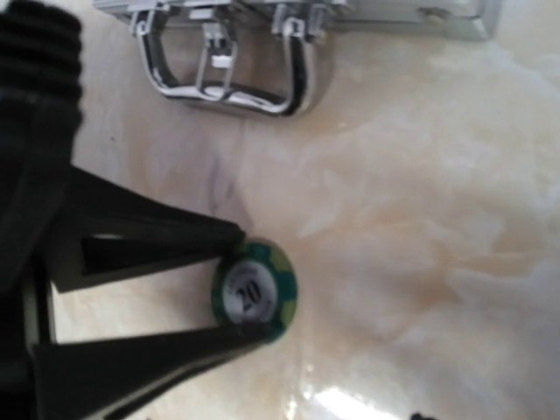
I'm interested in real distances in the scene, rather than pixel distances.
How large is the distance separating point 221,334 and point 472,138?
98 mm

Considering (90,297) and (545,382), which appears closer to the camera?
(545,382)

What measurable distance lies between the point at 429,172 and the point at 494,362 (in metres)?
0.060

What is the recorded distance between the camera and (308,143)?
0.539 feet

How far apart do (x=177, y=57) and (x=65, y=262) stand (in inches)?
4.87

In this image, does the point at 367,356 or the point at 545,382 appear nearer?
the point at 545,382

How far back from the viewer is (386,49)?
0.150 metres

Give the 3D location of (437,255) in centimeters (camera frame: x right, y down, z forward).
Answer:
(4.8, 1.4, 12.9)

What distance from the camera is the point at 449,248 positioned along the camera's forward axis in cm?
12.7

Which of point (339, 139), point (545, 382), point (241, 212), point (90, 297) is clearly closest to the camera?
point (545, 382)

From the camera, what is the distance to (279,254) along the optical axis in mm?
164

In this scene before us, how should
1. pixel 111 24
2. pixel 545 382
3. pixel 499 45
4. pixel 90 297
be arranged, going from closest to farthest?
pixel 545 382 → pixel 499 45 → pixel 90 297 → pixel 111 24

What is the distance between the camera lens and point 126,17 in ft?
0.750

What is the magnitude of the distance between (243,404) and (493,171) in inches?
4.84

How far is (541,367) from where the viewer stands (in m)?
0.106

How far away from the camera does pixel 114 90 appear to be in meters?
0.257

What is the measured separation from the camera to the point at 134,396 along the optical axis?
0.114 meters

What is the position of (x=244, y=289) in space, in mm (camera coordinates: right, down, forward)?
(-12, 30, 168)

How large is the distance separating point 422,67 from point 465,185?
43mm

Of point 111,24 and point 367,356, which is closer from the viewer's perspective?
point 367,356

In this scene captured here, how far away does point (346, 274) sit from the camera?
0.483ft

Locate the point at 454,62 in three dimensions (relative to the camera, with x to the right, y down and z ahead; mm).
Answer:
(58, -48, 134)

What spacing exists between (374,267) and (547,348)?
58 mm
